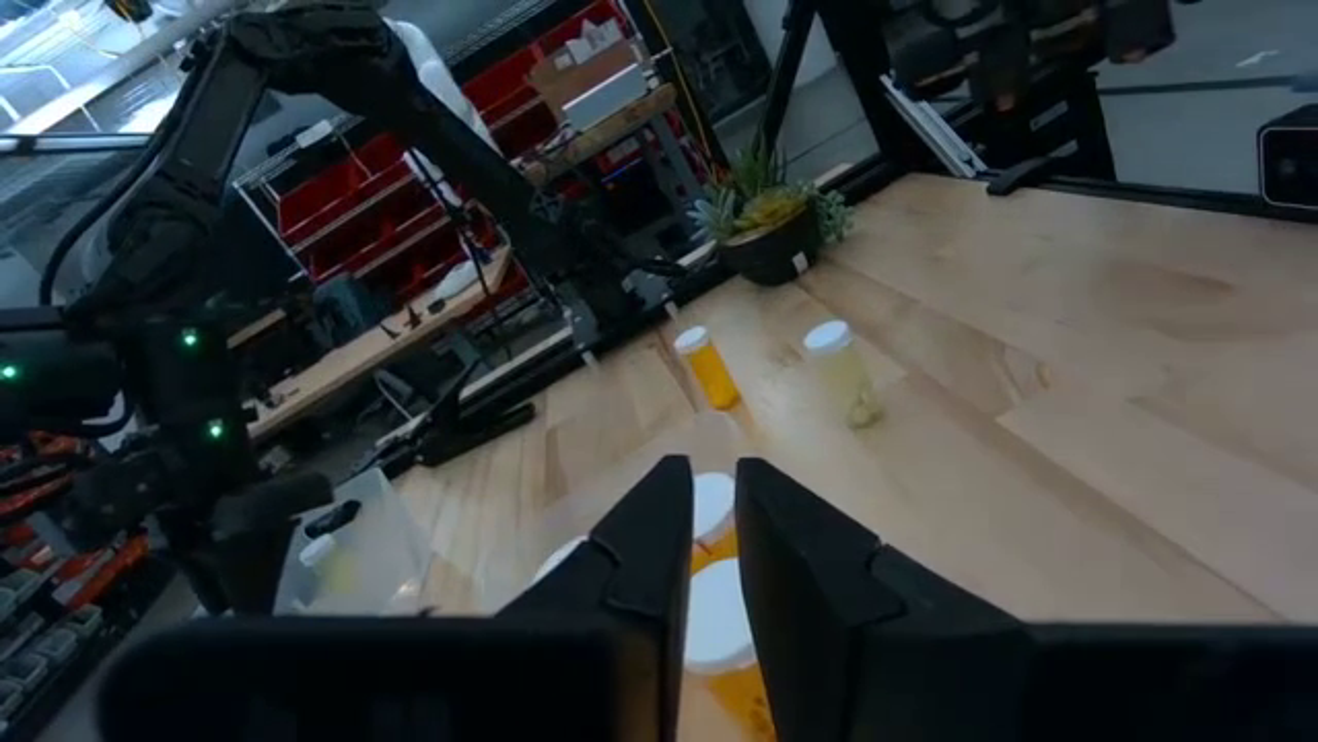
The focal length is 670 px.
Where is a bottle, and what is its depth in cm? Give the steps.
Pixel: (839, 367)
Opposite edges: (821, 324), (863, 424)
Size in the image = √((863 − 821)² + (424 − 324)²) = 108 px
Real size ≈ 6.6 cm
Depth = focal length × real size ÷ size in the image = 670 × 6.6 ÷ 108 = 40.9 cm
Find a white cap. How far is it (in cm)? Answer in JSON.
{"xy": [721, 646], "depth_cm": 21.6}
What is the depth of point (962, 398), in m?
0.373
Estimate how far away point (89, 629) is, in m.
3.257
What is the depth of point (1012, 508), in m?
0.294
